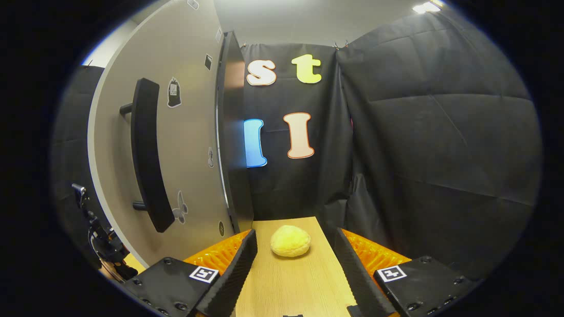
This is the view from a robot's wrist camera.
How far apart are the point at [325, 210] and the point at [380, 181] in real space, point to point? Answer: The 3D distance between the point at [325, 210] and the point at [380, 181] comes to 42.4 centimetres.
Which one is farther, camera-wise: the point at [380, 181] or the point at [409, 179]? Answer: Ranking the point at [380, 181] and the point at [409, 179] by depth, the farther comes out as the point at [380, 181].
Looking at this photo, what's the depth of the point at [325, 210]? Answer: The camera is separated from the point at [325, 210] by 95.7 centimetres.
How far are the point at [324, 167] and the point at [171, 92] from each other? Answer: Measured point to point, the point at [324, 167] and the point at [171, 92] are 90.9 centimetres apart.
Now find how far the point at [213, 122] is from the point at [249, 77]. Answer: The point at [213, 122] lies at a distance from the point at [249, 77] of about 68.6 centimetres.
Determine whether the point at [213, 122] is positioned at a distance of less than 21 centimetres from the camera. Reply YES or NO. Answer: NO.
